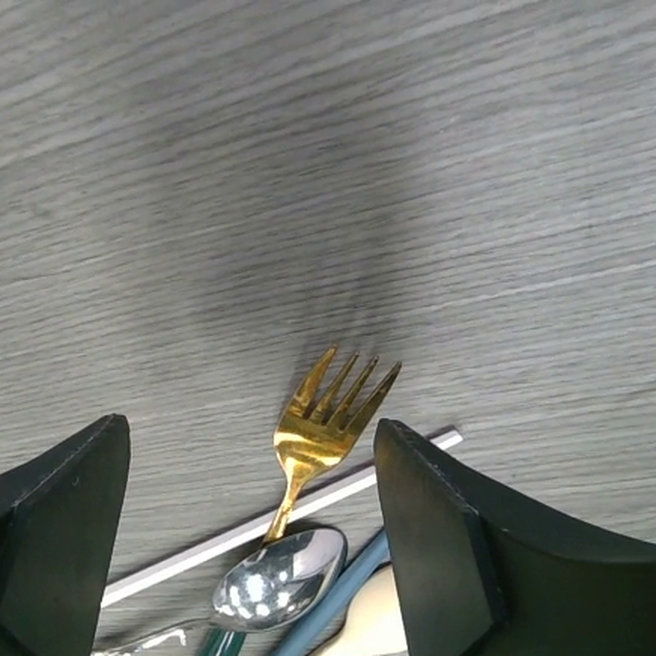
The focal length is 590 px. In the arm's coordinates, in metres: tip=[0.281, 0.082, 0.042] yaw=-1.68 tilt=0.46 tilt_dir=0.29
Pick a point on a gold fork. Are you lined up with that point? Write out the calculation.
Gold fork: pixel (315, 437)
Spot straight below the gripper: (268, 379)
Offset right in the picture ≈ 0.015 m
Offset up in the picture ≈ -0.013 m
Picture right, in the arm's axes = (cos(yaw), sin(yaw)) = (cos(-1.68), sin(-1.68)) = (-0.109, -0.994)
Picture up, in the arm's axes = (-sin(yaw), cos(yaw)) = (0.994, -0.109)
Move = offset right × picture right + offset up × picture up = 0.015 × (-0.109, -0.994) + (-0.013) × (0.994, -0.109) = (-0.015, -0.013) m
New position = tip + move = (0.281, 0.082) + (-0.015, -0.013) = (0.266, 0.069) m
Length of the move = √((-0.015)² + (-0.013)²) = 0.01985 m
Lined up (within 0.02 m)? 0.01985 < 0.02, so yes
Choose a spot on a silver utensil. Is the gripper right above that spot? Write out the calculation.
Silver utensil: pixel (285, 578)
Spot straight below the gripper: (268, 379)
Offset right in the picture ≈ 0.008 m
Offset up in the picture ≈ -0.072 m
Picture right, in the arm's axes = (cos(yaw), sin(yaw)) = (cos(-1.68), sin(-1.68)) = (-0.109, -0.994)
Picture up, in the arm's axes = (-sin(yaw), cos(yaw)) = (0.994, -0.109)
Move = offset right × picture right + offset up × picture up = 0.008 × (-0.109, -0.994) + (-0.072) × (0.994, -0.109) = (-0.072, 0.000) m
New position = tip + move = (0.281, 0.082) + (-0.072, 0.000) = (0.209, 0.082) m
Length of the move = √((-0.072)² + 0.000²) = 0.072 m
Lined up (within 0.02 m)? 0.072 ≥ 0.02, so no
